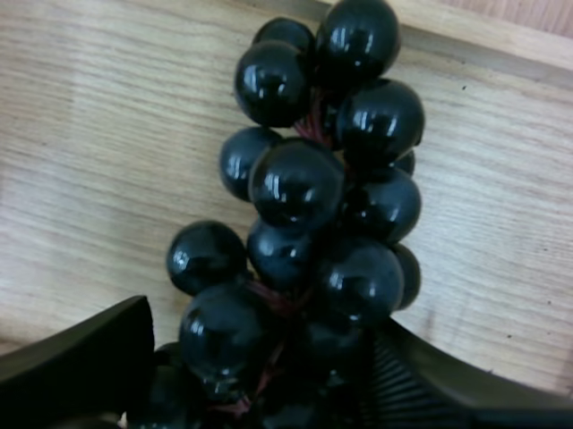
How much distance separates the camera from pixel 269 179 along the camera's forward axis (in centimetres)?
7.4

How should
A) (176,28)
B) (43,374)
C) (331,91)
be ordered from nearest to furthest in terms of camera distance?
(43,374) → (331,91) → (176,28)

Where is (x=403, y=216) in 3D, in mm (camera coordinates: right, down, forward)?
(27, 0, 81)

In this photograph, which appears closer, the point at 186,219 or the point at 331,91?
the point at 331,91

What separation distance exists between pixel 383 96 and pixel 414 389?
6.0 centimetres

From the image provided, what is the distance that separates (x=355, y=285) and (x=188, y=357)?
40 millimetres

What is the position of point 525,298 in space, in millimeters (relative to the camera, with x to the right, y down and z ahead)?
(89, 30, 130)

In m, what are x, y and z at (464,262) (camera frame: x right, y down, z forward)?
(0.065, 0.017, 0.128)

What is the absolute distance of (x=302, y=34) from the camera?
3.54 inches

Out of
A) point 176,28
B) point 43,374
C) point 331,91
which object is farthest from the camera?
point 176,28

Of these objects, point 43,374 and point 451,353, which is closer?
point 43,374

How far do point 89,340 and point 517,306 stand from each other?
0.143m

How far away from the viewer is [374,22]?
0.076m

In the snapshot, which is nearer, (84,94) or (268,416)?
(268,416)

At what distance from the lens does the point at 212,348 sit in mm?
73

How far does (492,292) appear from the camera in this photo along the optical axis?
5.12 inches

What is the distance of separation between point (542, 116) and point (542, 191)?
0.026 meters

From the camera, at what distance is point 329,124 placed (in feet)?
0.301

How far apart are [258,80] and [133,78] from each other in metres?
0.063

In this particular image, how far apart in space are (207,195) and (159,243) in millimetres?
26

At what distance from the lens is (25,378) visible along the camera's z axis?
6.2 centimetres

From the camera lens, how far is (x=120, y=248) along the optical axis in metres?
0.131

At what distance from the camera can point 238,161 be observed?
84mm
